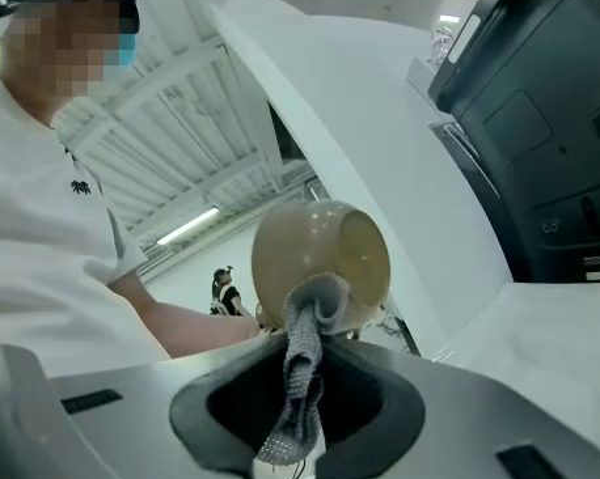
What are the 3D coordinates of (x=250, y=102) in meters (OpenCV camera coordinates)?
(-0.448, -1.246, 1.576)

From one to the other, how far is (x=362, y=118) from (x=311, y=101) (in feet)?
0.402

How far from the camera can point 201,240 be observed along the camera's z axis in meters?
3.286

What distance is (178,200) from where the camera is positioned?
2555mm

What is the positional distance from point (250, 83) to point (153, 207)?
2.193 m

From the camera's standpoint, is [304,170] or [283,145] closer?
[283,145]

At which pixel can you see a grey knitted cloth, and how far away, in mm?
(301, 374), 82 mm

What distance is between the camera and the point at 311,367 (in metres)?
0.082

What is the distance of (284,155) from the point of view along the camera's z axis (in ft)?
9.033

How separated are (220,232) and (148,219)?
46.33 inches

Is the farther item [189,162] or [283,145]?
[283,145]

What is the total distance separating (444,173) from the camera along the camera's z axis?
36.8 cm

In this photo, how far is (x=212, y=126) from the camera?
1860 mm

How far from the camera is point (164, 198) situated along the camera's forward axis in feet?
8.054

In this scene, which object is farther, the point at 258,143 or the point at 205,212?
the point at 205,212

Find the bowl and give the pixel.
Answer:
(324, 253)

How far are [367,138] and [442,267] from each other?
309 millimetres

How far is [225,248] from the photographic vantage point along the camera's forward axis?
3.329 m

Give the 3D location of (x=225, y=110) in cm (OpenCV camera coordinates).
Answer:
(-75.9, -132.2, 176.3)
